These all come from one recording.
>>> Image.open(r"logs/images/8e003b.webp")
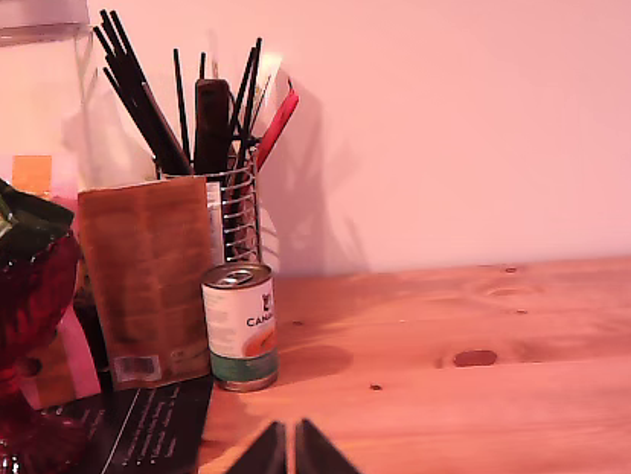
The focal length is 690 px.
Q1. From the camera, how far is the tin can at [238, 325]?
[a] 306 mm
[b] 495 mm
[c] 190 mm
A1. b

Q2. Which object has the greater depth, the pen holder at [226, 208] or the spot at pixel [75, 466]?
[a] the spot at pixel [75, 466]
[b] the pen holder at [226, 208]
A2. b

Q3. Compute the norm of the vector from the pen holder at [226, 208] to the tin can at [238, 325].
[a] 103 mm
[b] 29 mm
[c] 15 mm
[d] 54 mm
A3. a

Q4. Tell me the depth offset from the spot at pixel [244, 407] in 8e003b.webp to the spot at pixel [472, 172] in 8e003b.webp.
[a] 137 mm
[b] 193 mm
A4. b

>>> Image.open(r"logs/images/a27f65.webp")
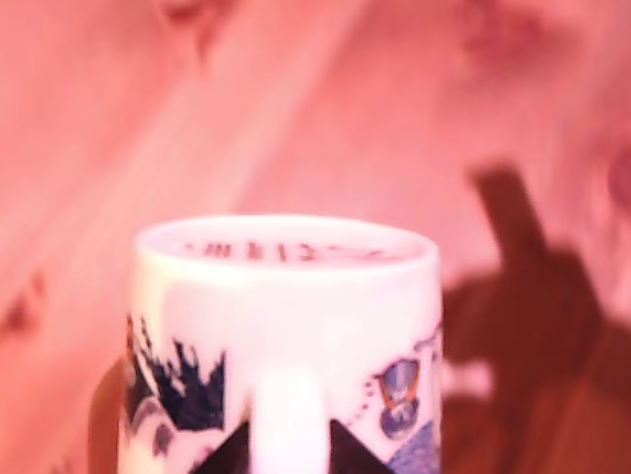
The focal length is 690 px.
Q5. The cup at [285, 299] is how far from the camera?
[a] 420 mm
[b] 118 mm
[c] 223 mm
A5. b

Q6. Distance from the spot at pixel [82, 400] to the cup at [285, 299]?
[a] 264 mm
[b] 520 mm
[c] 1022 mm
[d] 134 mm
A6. d

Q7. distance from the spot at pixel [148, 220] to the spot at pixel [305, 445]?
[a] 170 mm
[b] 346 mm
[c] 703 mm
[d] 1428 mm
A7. a

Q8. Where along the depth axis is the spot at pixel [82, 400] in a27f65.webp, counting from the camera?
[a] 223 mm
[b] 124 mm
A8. a

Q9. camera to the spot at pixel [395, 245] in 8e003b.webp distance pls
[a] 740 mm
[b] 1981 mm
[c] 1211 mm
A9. a

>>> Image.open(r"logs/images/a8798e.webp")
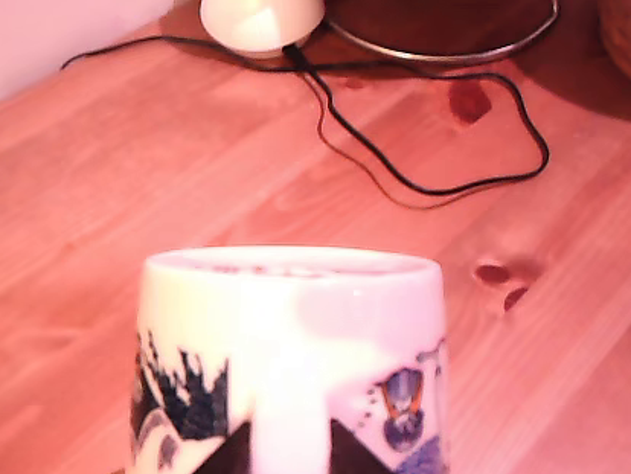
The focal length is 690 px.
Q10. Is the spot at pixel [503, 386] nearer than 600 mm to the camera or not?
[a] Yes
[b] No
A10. a

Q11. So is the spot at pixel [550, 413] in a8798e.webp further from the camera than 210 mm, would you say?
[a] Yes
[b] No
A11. a

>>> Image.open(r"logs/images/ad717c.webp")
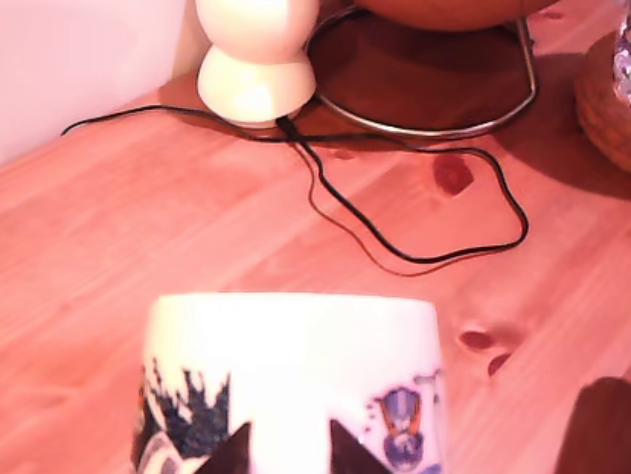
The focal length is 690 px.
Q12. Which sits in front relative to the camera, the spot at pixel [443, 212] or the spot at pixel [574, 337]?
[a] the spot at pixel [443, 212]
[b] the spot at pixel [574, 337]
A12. b

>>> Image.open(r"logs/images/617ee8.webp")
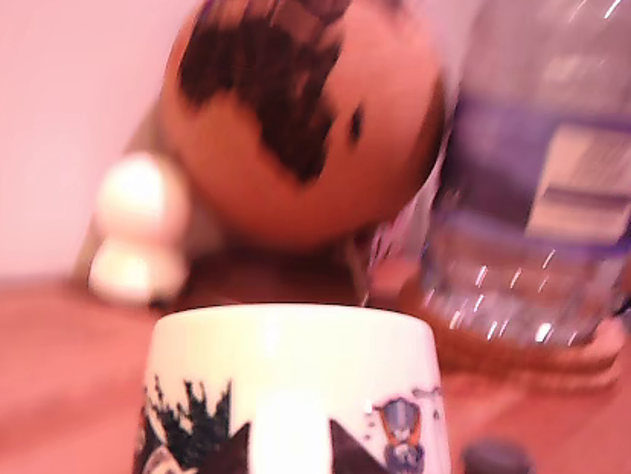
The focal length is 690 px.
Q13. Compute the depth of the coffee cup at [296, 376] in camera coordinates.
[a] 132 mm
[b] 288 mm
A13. a

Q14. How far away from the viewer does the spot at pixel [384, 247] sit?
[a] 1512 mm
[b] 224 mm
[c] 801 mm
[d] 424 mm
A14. c

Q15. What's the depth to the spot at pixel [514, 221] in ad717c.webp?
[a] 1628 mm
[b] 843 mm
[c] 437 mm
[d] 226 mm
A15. c

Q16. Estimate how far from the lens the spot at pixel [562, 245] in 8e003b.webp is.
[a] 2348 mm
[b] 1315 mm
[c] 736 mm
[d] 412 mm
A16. c

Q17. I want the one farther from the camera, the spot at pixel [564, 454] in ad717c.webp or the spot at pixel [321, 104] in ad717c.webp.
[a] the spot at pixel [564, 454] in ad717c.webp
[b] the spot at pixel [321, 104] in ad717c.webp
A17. b

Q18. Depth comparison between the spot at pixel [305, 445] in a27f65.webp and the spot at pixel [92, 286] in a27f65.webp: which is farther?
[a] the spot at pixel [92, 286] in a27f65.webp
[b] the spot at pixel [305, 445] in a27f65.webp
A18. a

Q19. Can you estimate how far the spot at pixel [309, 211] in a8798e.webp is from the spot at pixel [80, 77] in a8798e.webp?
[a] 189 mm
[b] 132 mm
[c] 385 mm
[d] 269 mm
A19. a

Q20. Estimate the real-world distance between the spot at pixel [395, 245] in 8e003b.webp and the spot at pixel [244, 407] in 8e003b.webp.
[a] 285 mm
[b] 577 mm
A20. a

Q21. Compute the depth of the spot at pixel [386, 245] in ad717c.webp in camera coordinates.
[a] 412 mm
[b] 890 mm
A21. a

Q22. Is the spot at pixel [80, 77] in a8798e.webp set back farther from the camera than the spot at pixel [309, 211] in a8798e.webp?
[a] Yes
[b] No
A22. a

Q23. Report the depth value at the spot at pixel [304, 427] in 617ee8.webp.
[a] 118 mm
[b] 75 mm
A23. a

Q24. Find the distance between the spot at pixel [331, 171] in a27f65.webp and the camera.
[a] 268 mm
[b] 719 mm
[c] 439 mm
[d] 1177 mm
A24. a

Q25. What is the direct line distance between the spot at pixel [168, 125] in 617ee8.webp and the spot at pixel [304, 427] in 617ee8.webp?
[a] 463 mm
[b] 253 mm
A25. a

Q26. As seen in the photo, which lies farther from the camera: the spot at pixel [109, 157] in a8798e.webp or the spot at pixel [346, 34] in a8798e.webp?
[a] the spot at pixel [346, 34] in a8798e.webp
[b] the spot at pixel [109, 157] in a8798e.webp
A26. a

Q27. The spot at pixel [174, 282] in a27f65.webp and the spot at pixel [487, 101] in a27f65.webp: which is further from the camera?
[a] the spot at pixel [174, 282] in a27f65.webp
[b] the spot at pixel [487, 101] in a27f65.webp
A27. b

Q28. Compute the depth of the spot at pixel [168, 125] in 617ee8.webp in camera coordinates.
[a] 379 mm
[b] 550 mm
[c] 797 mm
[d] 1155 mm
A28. b

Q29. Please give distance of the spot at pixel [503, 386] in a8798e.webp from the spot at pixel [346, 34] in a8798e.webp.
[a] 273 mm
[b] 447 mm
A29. a

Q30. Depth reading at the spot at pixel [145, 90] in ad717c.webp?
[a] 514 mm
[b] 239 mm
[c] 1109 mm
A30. a

